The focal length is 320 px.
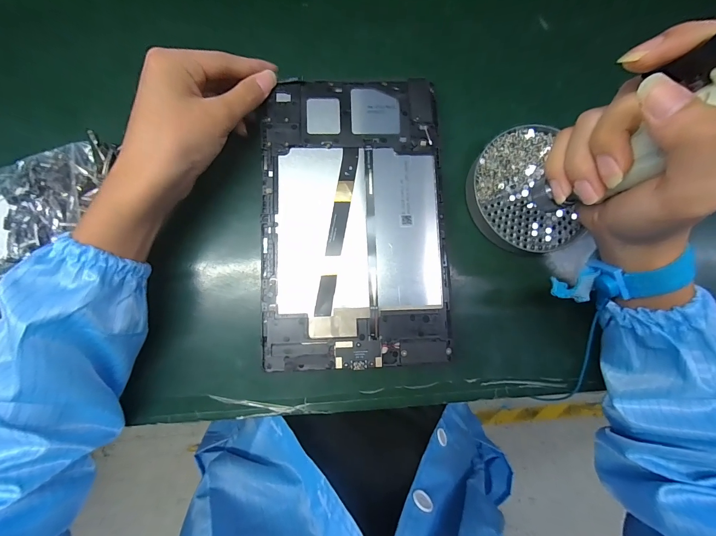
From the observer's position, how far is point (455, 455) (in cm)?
39.8

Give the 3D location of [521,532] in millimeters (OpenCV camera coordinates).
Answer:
(542, 876, 1048)

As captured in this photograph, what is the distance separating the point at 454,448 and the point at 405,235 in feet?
1.00

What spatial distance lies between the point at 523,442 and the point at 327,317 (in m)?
1.19

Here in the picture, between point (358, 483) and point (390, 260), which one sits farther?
point (358, 483)

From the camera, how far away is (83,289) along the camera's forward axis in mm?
194

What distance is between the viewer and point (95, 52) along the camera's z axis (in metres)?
0.28

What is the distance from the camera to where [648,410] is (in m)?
0.24

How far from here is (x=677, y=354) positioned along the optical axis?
0.683 feet

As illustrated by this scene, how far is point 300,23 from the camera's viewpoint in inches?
12.13

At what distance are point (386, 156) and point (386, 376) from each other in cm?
18.8

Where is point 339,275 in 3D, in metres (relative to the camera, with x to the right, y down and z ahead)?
(-0.015, 0.006, 0.254)

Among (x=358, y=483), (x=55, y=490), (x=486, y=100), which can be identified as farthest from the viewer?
(x=358, y=483)

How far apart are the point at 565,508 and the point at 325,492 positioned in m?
1.10

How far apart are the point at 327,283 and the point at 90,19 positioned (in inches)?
12.58

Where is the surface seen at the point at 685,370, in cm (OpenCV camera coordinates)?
(21.3, 6.7, 20.6)

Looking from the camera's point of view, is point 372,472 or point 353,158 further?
point 372,472

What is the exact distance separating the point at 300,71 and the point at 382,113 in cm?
9.9

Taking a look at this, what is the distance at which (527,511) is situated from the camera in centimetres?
105.4

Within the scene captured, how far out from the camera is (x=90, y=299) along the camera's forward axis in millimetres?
197

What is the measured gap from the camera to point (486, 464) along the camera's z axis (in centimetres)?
50.7

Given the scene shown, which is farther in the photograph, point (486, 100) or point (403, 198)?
point (486, 100)

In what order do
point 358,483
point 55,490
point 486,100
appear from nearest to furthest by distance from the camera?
point 55,490 < point 486,100 < point 358,483
